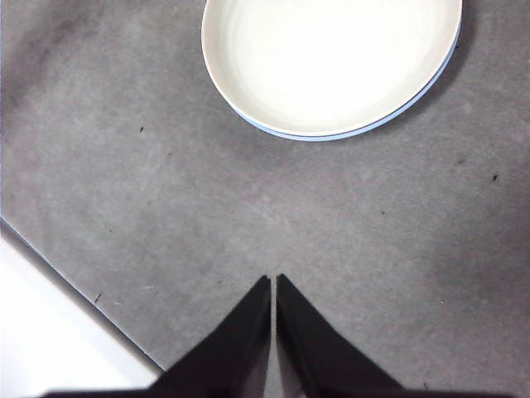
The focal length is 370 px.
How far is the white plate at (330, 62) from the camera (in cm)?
28.3
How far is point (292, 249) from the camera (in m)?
0.288
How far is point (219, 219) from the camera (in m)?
0.312
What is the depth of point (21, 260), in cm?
35.8
